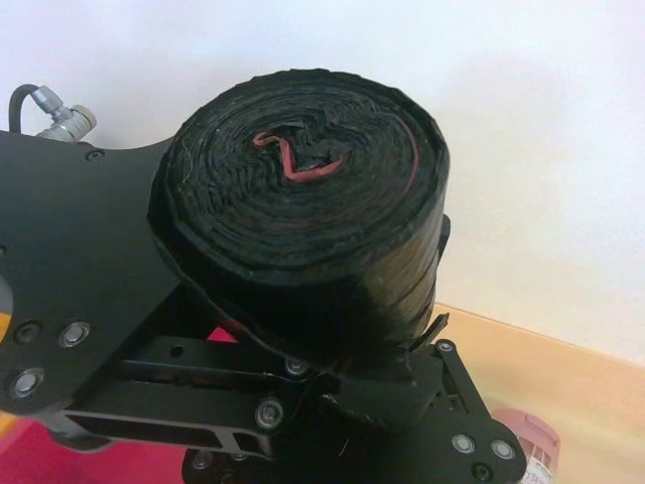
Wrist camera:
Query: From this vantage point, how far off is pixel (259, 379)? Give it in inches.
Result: 3.3in.
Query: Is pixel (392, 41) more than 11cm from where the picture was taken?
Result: yes
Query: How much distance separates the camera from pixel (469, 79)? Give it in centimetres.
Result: Looks like 21.2cm.
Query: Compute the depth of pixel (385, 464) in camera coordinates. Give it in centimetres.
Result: The depth is 9.5cm.
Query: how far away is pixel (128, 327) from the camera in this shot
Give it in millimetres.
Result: Pixel (128, 327) sits about 86mm away.
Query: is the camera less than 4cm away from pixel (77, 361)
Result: no
